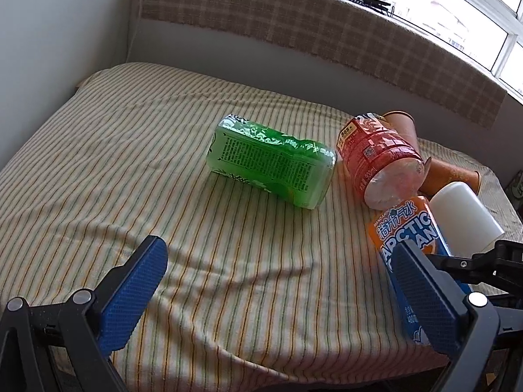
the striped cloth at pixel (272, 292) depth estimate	199 mm
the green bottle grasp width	57 mm
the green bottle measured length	115 mm
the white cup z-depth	244 mm
